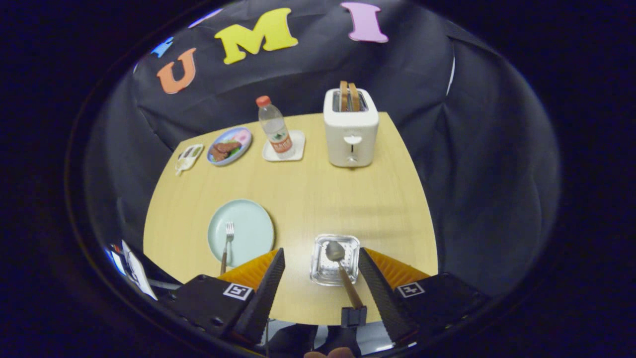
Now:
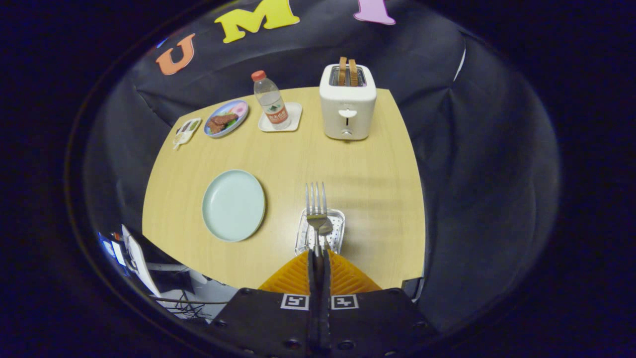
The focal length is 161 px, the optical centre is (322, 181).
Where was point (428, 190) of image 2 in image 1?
[432, 208]
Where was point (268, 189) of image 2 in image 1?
[276, 219]
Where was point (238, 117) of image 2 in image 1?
[242, 145]
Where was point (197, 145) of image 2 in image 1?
[200, 172]
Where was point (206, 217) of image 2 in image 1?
[212, 244]
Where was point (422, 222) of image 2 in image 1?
[432, 240]
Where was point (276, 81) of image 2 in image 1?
[280, 107]
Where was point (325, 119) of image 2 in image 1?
[329, 147]
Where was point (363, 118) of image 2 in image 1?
[367, 143]
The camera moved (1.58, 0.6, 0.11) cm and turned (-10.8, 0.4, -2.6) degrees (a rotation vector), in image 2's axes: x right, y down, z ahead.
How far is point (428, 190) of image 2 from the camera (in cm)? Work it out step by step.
Same point in image 1: (432, 208)
Lens distortion: too large to triangulate
Depth ≈ 71.2 cm
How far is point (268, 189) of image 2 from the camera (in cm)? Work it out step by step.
Same point in image 1: (276, 219)
Lens distortion: too large to triangulate
Depth ≈ 39.3 cm
